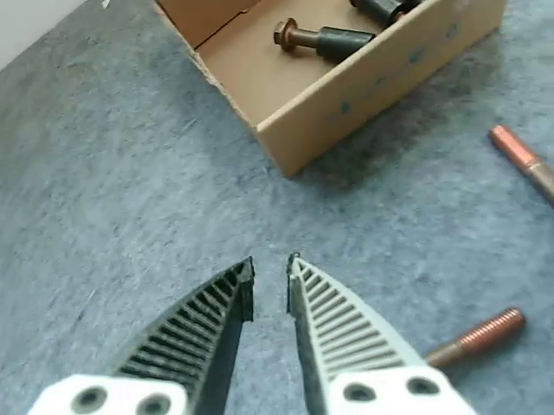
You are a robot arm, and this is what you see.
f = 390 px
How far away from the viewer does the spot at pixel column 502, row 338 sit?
roughly 15.9 centimetres

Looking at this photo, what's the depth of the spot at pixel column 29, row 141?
roughly 32.3 centimetres

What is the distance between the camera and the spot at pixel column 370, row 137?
roughly 21.7 centimetres

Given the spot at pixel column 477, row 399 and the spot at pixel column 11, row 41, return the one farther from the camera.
the spot at pixel column 11, row 41

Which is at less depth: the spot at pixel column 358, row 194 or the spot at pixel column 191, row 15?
the spot at pixel column 358, row 194

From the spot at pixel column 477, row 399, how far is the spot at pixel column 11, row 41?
roughly 46.2 centimetres

